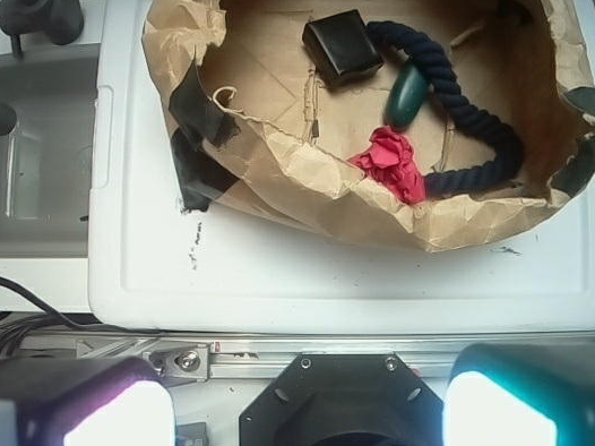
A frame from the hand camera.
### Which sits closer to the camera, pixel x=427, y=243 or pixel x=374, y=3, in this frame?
pixel x=427, y=243

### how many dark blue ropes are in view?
There is one dark blue rope.

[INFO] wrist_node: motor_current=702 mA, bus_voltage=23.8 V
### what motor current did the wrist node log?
702 mA

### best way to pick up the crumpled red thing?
Pinch it gently from above, since it looks like crumpled paper and could squash or tear.

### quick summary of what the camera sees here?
An open brown paper bag on a white surface holds a black box, a dark green rounded object, a crumpled red item and a thick navy rope, with gripper parts along the bottom edge.

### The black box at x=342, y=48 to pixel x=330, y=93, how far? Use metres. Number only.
0.033

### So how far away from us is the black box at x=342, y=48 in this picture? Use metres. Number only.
0.278

